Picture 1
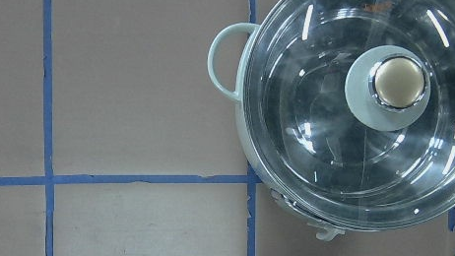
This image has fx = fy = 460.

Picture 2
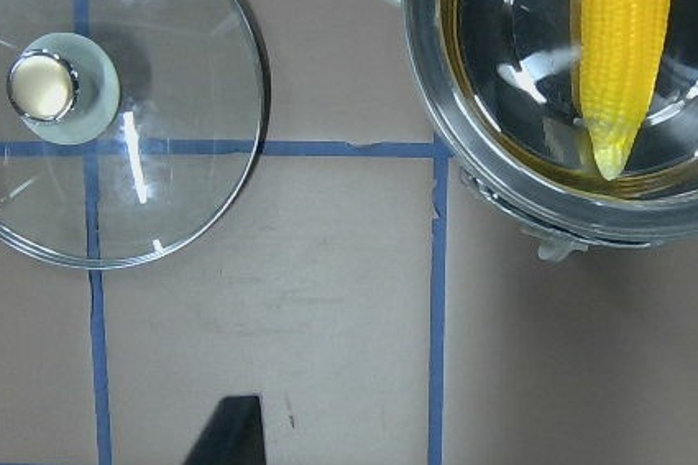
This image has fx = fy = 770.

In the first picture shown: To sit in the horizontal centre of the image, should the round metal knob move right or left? left
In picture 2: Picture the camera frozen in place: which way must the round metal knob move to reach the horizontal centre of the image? right
